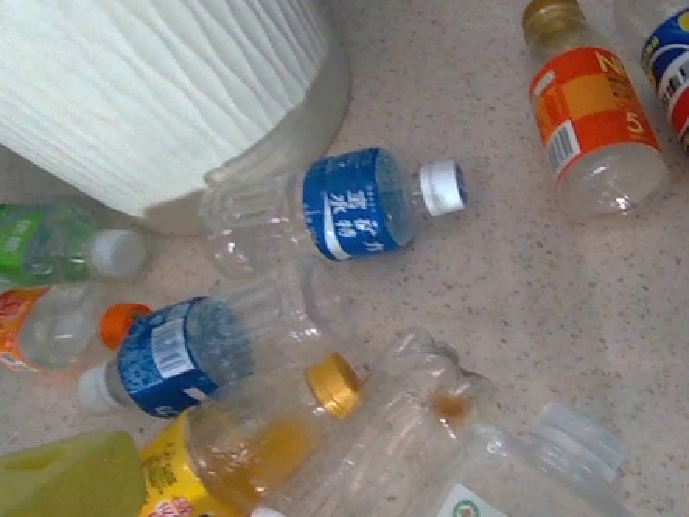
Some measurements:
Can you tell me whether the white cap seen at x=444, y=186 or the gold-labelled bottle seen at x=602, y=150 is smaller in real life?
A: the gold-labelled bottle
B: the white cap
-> B
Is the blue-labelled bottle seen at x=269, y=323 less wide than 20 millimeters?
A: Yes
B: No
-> B
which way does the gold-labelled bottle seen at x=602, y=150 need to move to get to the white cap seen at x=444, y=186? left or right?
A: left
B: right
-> A
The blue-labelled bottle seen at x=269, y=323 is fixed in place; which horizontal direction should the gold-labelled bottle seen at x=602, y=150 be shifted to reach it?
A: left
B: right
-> A
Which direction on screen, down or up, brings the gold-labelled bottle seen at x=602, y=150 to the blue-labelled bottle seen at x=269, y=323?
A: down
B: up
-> A
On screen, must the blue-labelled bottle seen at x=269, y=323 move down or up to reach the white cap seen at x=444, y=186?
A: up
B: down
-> A
